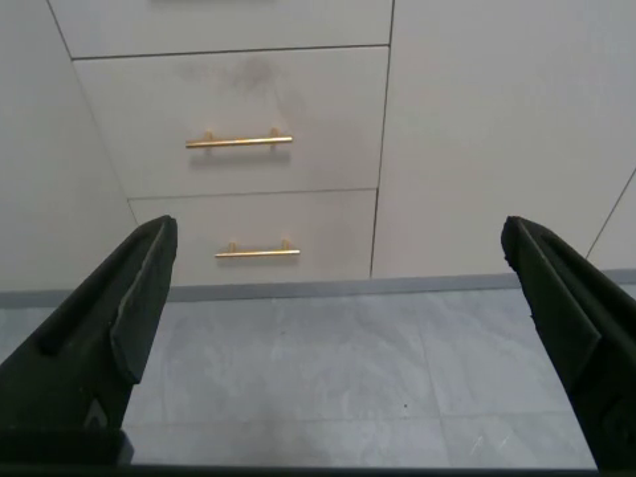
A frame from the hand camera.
Compute the depth of the slim brass bar handle at (239, 139) in camera coordinates. In metres, please. A rough figure will do. Answer in JSON.
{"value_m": 0.60}

Please report the distance between the lens and pixel (102, 146). In metres, please. A rough figure will do. Answer in JSON.
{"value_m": 0.60}

From the camera, how far is pixel (255, 260), in metres? A rough figure will do. Answer in JSON.
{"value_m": 0.81}

Tell me how far into the scene pixel (486, 318) sits, measured from the camera. In metres, please. A rough figure will do. Answer in JSON.
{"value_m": 0.84}

How far from the camera would you say pixel (521, 342) is, in metres? A rough figure will do. Answer in JSON.
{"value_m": 0.80}

Which object, pixel (429, 52) or pixel (484, 395), has more distance to the camera? Answer in JSON.
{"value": "pixel (484, 395)"}

